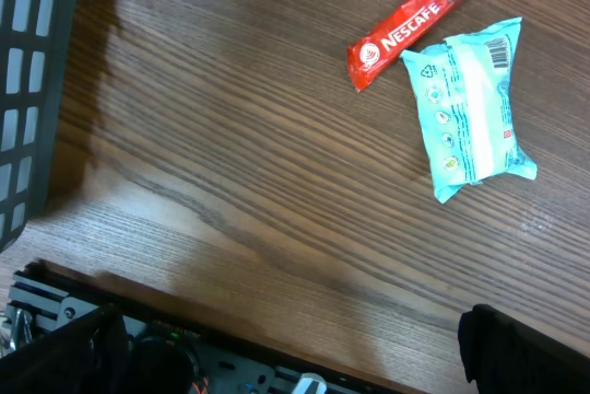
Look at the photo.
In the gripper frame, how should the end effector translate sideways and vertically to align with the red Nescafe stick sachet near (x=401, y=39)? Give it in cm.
Move the gripper 7.8 cm right and 6.1 cm up.
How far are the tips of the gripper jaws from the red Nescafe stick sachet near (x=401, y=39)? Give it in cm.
24.1 cm from the fingertips.
